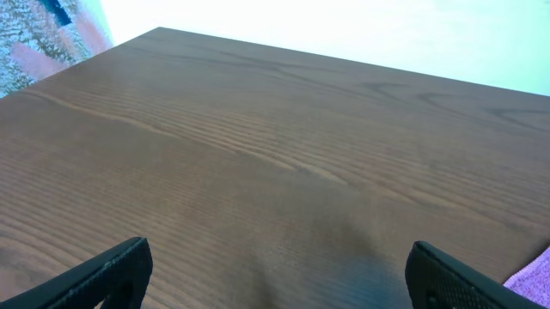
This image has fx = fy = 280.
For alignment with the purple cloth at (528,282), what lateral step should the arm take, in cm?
21 right
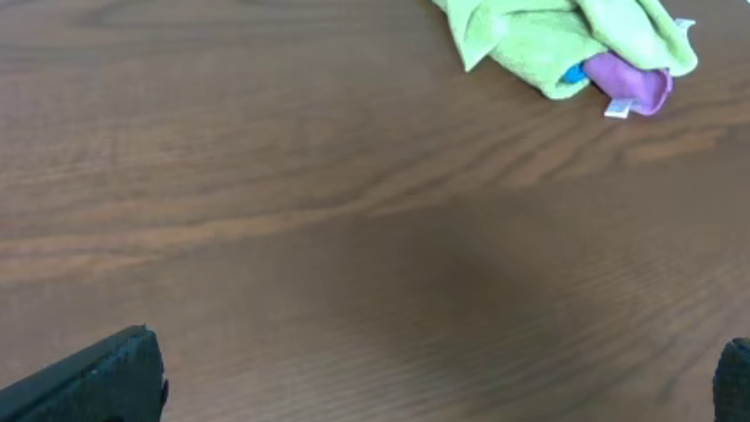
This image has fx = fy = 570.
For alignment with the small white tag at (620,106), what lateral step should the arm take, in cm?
16 right
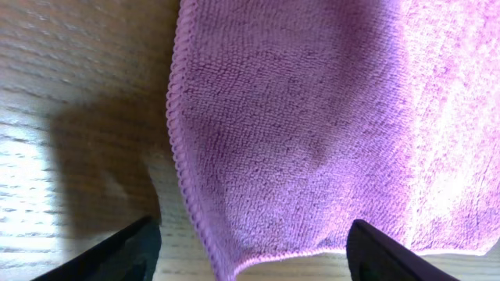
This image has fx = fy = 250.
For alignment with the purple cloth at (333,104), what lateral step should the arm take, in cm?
4 right
